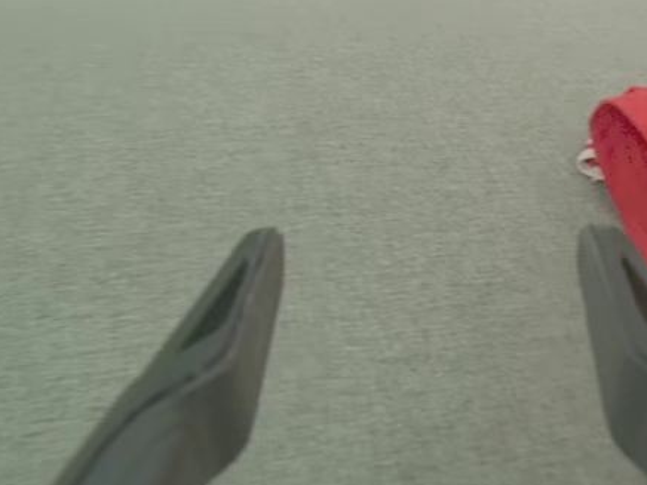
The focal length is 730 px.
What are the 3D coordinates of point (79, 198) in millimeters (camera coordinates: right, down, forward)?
(-83, -16, 258)

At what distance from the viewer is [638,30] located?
397 millimetres

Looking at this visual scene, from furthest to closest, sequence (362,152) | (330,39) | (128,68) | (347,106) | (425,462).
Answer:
1. (330,39)
2. (128,68)
3. (347,106)
4. (362,152)
5. (425,462)

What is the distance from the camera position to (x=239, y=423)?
0.297 ft

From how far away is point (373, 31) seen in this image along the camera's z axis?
0.379 m

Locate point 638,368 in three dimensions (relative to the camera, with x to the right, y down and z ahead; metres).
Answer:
(0.037, 0.015, 0.081)

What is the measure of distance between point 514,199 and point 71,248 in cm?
15.0

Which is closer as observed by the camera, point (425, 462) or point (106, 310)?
point (425, 462)

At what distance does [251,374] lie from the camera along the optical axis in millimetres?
93

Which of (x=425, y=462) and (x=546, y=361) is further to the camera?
(x=546, y=361)

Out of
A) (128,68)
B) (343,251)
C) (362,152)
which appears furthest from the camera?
(128,68)

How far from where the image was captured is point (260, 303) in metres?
0.099

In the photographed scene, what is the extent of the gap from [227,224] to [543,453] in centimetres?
12.5

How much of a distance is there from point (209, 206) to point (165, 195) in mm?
17

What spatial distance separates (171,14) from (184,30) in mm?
29

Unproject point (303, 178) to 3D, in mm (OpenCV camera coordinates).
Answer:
(-7, -24, 265)

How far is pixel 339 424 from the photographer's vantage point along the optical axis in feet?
0.627

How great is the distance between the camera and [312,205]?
0.833 ft

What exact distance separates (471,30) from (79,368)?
278mm

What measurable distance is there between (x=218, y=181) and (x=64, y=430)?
104 millimetres

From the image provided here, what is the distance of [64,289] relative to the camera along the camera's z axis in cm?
22.6

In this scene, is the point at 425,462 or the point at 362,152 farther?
the point at 362,152

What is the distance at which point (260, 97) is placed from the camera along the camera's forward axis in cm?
31.3
